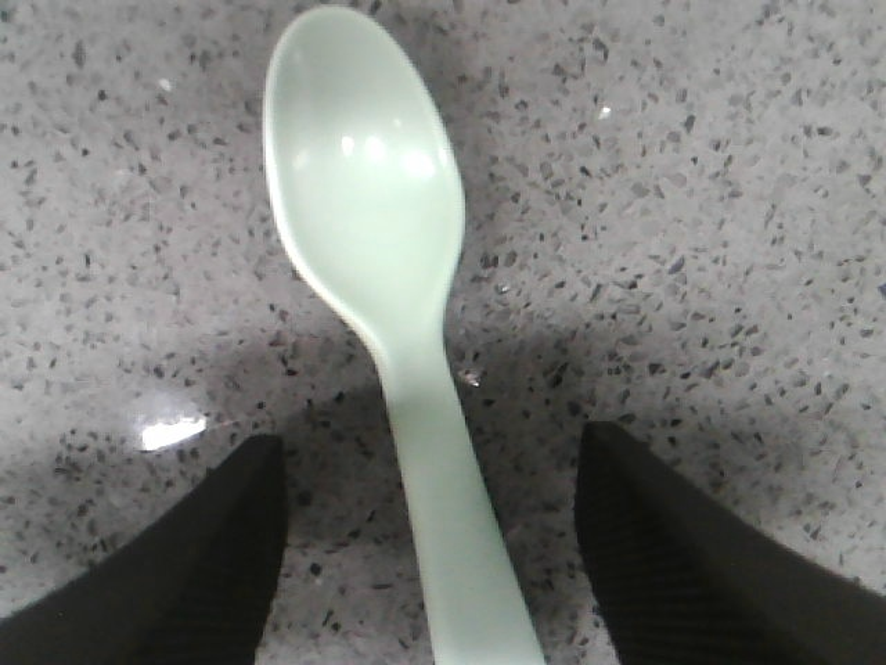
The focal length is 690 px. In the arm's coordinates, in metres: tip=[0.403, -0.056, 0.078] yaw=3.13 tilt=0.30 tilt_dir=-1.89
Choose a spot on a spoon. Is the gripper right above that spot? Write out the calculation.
Spoon: at (364, 183)
Where the gripper would land: (426, 474)
Error right in the image ≈ -0.012 m
Error up in the image ≈ 0.052 m
Image right, in the arm's axes = (cos(yaw), sin(yaw)) = (cos(3.13), sin(3.13)) = (-1.000, 0.012)
Image up, in the arm's axes = (-sin(yaw), cos(yaw)) = (-0.012, -1.000)
Move = error right * image right + error up * image up = -0.012 * (-1.000, 0.012) + 0.052 * (-0.012, -1.000) = (0.011, -0.052) m
Target = tip + move = (0.403, -0.056) + (0.011, -0.052) = (0.414, -0.108) m
Distance to move = sqrt(0.011^2 + (-0.052)^2) = 0.053 m
Lined up (within 0.02 m)? 0.053 >= 0.02, so no
